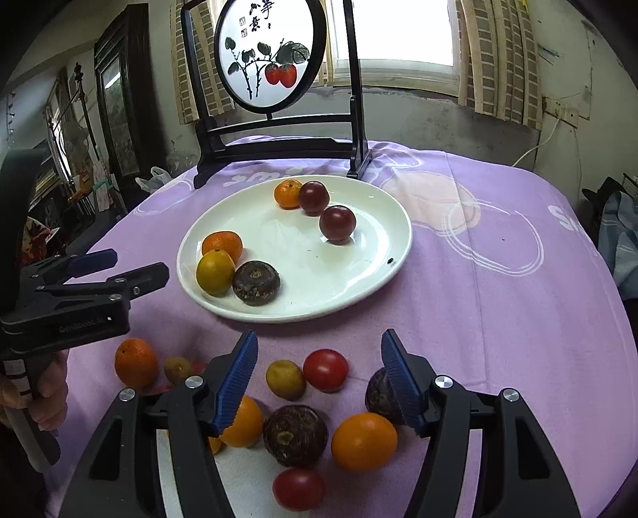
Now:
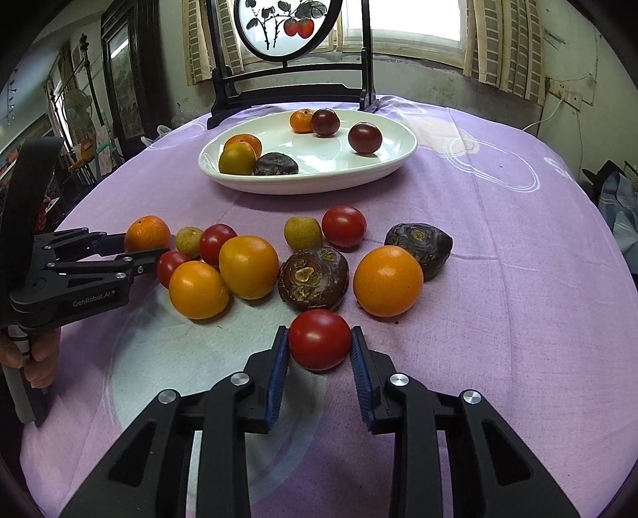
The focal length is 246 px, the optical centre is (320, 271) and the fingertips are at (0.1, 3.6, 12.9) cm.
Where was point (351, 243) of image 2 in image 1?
[333, 389]
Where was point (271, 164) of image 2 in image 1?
[250, 282]
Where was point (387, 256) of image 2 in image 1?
[363, 427]
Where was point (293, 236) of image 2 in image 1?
[275, 387]
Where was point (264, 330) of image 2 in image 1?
[256, 469]
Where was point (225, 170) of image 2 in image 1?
[204, 285]
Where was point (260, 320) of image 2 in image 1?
[251, 461]
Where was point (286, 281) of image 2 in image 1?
[270, 439]
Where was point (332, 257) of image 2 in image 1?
[310, 422]
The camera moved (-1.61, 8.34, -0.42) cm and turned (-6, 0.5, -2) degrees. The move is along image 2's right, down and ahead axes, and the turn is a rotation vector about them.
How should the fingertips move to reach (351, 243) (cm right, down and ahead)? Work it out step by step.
Match in image 1: (333, 389)
Lens distortion: too large to triangulate
Estimated depth ~ 16.5 cm
Right of the camera = (x - centre x) * depth / focal length = (351 - 320) * 16.5 / 246 = 2.1 cm
Down from the camera = (y - centre y) * depth / focal length = (243 - 271) * 16.5 / 246 = -1.9 cm
Offset = (right, down, depth) - fingertips = (2.1, -1.9, 16.5) - (0.1, 3.6, 12.9) = (2.0, -5.5, 3.6) cm
Between the fingers? no
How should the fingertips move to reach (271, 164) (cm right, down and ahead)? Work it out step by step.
Match in image 1: (250, 282)
Lens distortion: too large to triangulate
Estimated depth ~ 20.4 cm
Right of the camera ~ -4.4 cm
Down from the camera ~ -9.6 cm
Offset = (right, down, depth) - fingertips = (-4.4, -9.6, 20.4) - (0.1, 3.6, 12.9) = (-4.5, -13.2, 7.5) cm
Between the fingers? no
